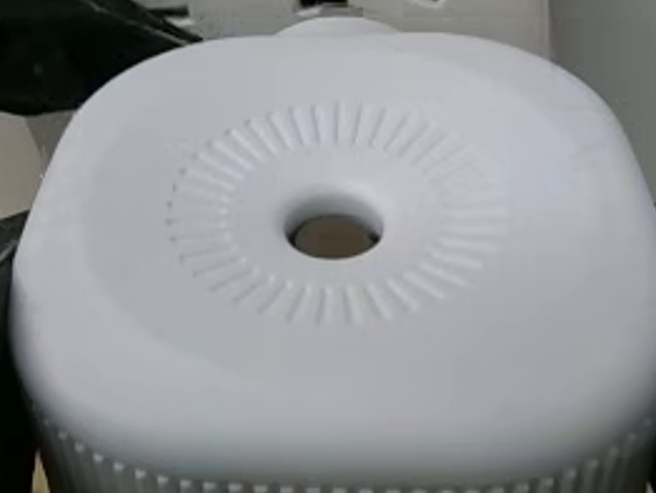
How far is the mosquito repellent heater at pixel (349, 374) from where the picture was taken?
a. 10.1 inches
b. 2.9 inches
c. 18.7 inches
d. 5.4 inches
b.

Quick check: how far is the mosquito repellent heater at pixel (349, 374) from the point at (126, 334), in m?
0.017 metres

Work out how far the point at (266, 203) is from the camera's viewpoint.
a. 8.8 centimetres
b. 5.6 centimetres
a.

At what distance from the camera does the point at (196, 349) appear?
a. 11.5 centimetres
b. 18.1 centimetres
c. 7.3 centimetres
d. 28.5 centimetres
c.

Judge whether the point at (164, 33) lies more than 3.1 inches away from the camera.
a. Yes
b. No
a.

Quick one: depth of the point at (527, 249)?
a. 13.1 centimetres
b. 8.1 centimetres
b.

